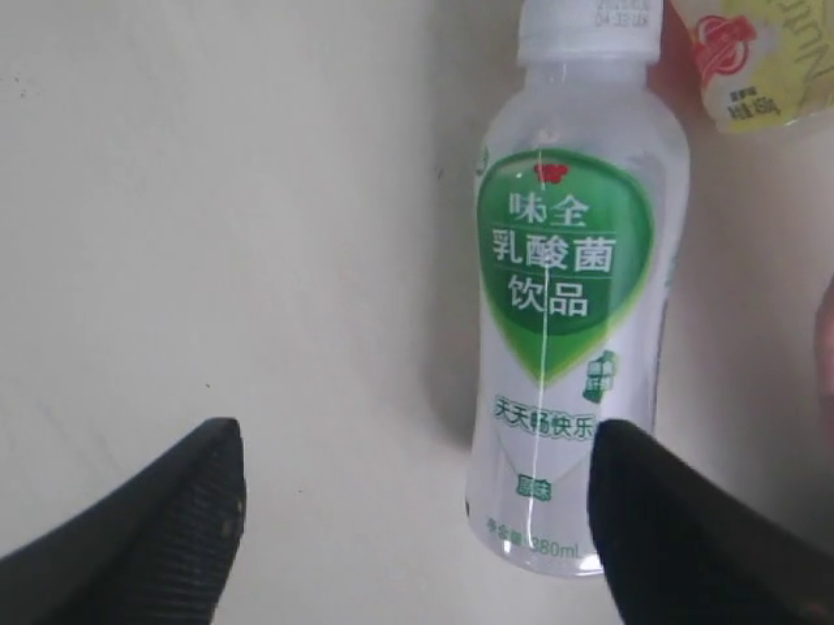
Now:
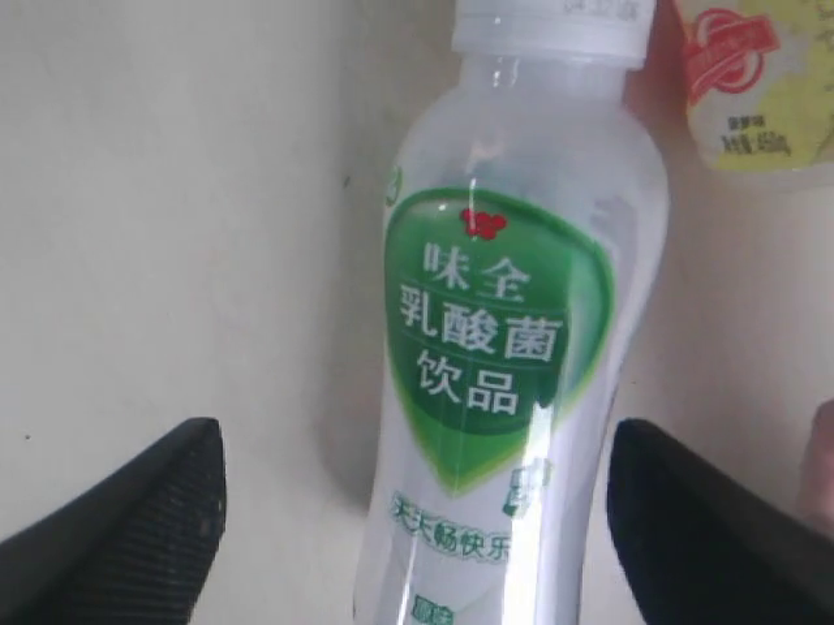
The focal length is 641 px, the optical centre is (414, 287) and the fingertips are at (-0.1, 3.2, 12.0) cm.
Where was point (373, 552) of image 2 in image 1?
[482, 449]
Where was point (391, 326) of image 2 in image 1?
[485, 264]
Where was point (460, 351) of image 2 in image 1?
[541, 271]
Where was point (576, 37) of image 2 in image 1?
[605, 41]
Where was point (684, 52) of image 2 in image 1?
[692, 51]
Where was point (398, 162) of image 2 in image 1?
[484, 143]
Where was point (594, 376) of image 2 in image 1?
[646, 284]
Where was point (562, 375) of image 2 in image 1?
[620, 281]
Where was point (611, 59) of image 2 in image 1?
[633, 54]
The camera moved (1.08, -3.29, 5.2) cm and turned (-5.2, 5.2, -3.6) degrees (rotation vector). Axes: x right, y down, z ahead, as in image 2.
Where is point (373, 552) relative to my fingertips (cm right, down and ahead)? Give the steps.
In image 1: (482, 449)
Lens distortion: small
With the camera's turn undone = (482, 449) rotated by (5.2, -5.2, 3.6) degrees = (415, 390)
Shift in y = 390 - 552 = -162 px
Pixels from centre = 390 - 287 = 103 px
Depth = (focal length * move down - pixels from centre * move ahead) / shift = (641 * (-3.29) - 103 * 5.2) / (-162) = (-2108.89 - 535.6) / (-162) = -2644.49 / (-162) = 16.3 cm
Right of the camera = (x - centre x) * depth / focal length = (373 - 414) * 16.3 / 641 = -1.0 cm
Down from the camera = (y - centre y) * depth / focal length = (552 - 287) * 16.3 / 641 = 6.7 cm
From the fingertips = (right, down, depth) - fingertips = (-1.0, 6.7, 16.3) - (-0.1, 3.2, 12.0) = (-0.9, 3.5, 4.3) cm
Between the fingers? no
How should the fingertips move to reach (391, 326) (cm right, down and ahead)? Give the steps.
In image 1: (485, 264)
Lens distortion: small
With the camera's turn undone = (485, 264) rotated by (5.2, -5.2, 3.6) degrees = (430, 208)
Shift in y = 208 - 326 = -118 px
Pixels from centre = 208 - 287 = -79 px
Depth = (focal length * move down - pixels from centre * move ahead) / shift = (641 * (-3.29) - (-79) * 5.2) / (-118) = (-2108.89 - (-410.8)) / (-118) = -1698.09 / (-118) = 14.4 cm
Right of the camera = (x - centre x) * depth / focal length = (391 - 414) * 14.4 / 641 = -0.5 cm
Down from the camera = (y - centre y) * depth / focal length = (326 - 287) * 14.4 / 641 = 0.9 cm
From the fingertips = (right, down, depth) - fingertips = (-0.5, 0.9, 14.4) - (-0.1, 3.2, 12.0) = (-0.4, -2.3, 2.4) cm
Between the fingers? no
